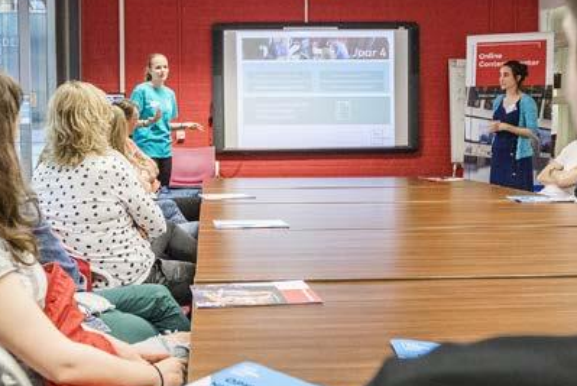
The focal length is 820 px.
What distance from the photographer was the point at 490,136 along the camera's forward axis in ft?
25.4

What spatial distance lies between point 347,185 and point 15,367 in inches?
188

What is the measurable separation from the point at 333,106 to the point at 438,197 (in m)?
4.16

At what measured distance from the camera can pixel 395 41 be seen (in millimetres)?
8422

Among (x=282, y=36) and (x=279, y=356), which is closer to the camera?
(x=279, y=356)

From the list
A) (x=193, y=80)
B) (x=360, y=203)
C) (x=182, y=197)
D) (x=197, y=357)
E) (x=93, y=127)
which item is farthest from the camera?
(x=193, y=80)

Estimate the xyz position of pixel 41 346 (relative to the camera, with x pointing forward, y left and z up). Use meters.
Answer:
(1.45, 0.44, -0.28)

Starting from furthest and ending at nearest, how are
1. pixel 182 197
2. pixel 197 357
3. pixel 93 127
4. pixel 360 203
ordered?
pixel 182 197
pixel 360 203
pixel 93 127
pixel 197 357

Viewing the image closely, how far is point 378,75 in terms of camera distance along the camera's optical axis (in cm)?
846

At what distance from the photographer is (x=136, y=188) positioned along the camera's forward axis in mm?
3028

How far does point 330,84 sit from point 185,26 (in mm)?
1573

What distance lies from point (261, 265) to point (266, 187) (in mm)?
3004

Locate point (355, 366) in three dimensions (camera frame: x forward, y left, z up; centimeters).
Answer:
(137, -11, -29)

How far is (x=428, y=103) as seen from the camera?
8581 mm

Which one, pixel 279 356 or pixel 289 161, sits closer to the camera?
pixel 279 356

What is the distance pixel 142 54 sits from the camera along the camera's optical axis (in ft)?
26.8

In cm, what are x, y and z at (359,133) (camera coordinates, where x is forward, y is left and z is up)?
(847, -73, 61)

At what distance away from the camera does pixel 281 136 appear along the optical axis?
8390 mm

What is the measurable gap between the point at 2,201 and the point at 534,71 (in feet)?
23.2

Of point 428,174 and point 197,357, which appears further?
point 428,174

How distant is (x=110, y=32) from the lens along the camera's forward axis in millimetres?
8125

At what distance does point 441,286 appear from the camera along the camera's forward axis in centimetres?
201

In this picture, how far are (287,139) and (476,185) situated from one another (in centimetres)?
336
